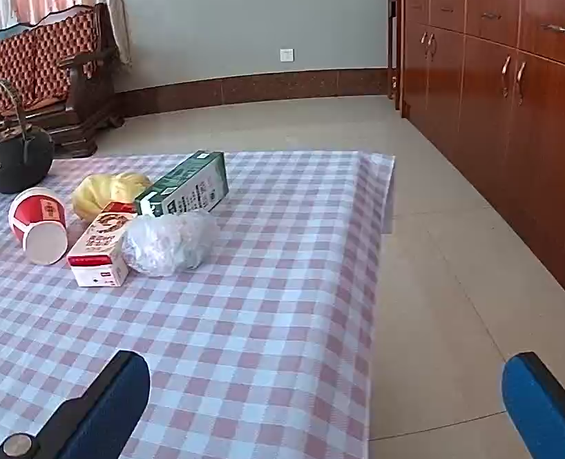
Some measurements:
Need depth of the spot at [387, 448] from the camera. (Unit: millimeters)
658 millimeters

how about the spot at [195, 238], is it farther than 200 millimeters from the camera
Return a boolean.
true

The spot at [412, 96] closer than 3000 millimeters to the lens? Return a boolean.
true

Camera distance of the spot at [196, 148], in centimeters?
208.7 centimeters

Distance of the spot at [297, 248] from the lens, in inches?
15.8 inches

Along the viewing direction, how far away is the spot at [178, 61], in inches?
102.6 inches

